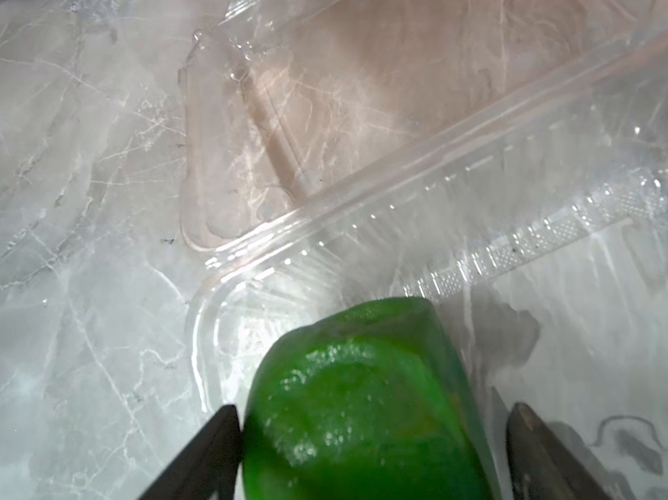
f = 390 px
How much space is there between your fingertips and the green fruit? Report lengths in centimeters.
My estimate: 1.4 cm.

